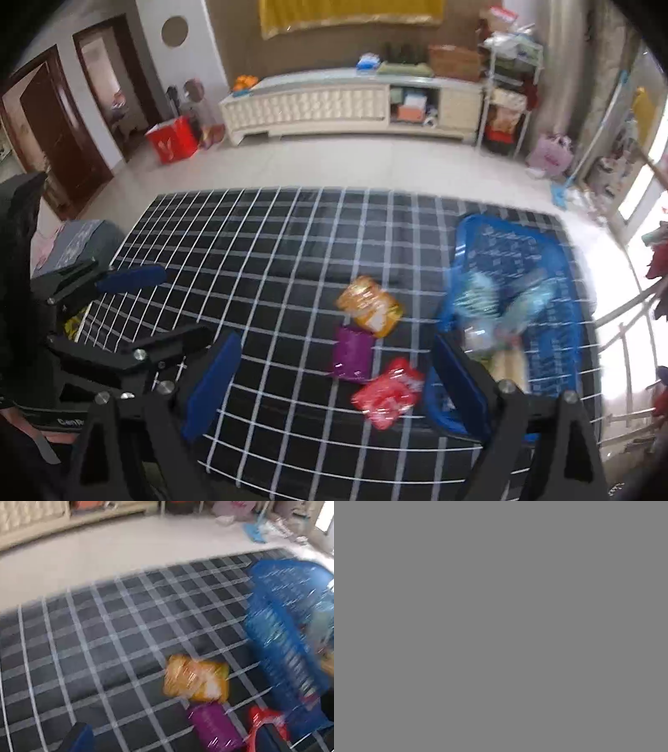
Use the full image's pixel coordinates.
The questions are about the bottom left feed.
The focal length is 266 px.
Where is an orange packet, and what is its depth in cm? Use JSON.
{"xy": [196, 677], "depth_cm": 38.7}
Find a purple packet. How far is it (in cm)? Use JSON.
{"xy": [214, 730], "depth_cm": 33.9}
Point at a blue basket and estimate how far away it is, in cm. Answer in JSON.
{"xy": [280, 641], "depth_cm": 33.4}
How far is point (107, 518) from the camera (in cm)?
154.7
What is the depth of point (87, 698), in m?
0.36
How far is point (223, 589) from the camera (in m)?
0.52
